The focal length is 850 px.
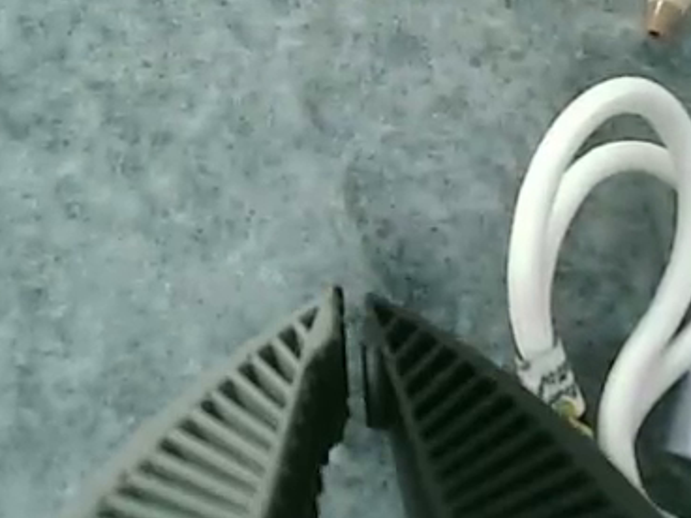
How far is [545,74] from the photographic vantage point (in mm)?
147

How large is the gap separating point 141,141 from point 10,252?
0.028 metres

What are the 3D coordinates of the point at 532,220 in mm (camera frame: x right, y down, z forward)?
(30, -6, 132)

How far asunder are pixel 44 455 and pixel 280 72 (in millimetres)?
74

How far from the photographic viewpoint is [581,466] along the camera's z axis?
90mm

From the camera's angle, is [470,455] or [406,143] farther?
[406,143]

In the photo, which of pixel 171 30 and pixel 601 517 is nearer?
pixel 601 517

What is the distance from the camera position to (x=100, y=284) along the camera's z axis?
148 mm

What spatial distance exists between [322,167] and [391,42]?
26 mm

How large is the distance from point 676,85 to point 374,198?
0.188ft

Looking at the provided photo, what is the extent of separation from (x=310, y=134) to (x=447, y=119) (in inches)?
0.95

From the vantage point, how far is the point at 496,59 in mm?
148

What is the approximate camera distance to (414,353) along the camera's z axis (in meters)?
0.119

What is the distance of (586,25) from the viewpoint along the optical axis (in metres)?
0.148

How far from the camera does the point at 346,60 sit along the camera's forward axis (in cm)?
15.0

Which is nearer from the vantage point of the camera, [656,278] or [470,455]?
[470,455]

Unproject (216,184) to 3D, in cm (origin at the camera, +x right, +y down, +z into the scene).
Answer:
(-2.2, -1.3, 14.9)

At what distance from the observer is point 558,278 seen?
0.142 meters

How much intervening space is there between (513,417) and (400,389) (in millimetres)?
16

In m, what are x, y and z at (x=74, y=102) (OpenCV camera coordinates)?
(-0.047, -0.027, 0.153)

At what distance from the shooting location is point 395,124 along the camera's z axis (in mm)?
148
